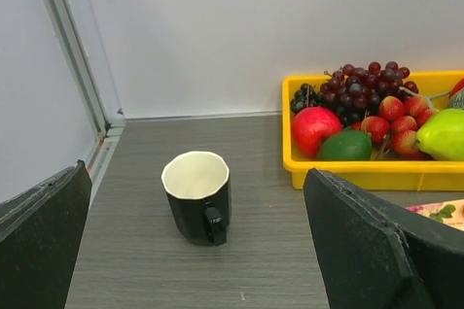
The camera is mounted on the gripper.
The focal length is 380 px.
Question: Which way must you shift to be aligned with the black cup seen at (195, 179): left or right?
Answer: Left.

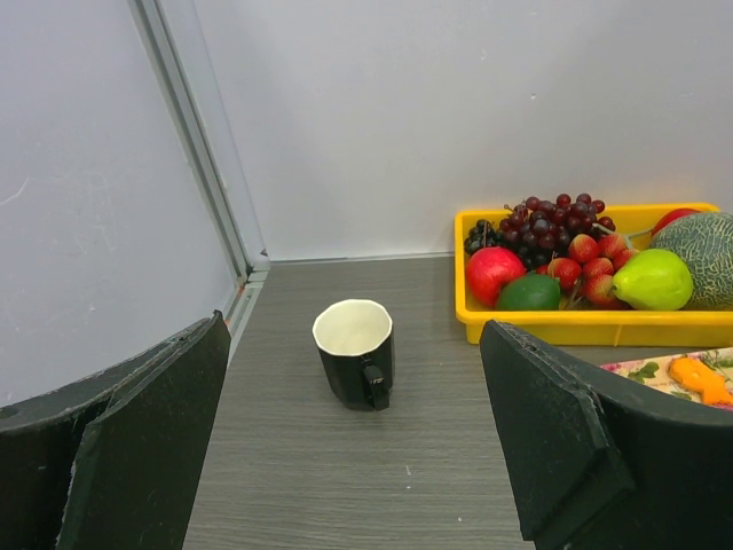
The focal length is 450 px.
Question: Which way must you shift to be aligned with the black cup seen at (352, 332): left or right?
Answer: Left.

